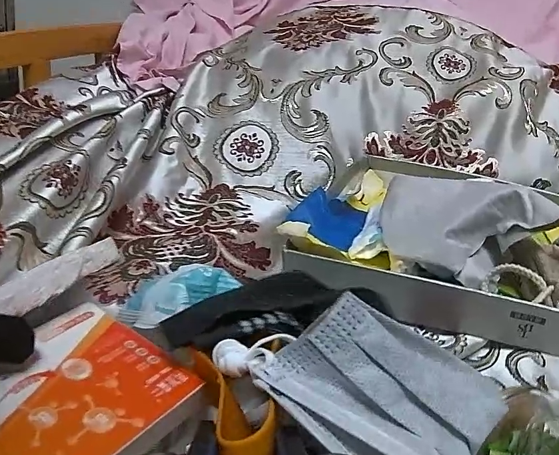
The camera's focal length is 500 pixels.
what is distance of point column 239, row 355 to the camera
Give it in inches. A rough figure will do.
about 6 inches
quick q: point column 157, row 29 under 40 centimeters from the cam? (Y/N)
N
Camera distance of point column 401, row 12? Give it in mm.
about 664 millimeters
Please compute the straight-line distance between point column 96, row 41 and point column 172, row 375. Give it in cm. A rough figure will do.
about 77 centimeters
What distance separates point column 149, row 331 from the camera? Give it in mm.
about 214 millimeters
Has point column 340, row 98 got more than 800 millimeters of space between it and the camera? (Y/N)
N
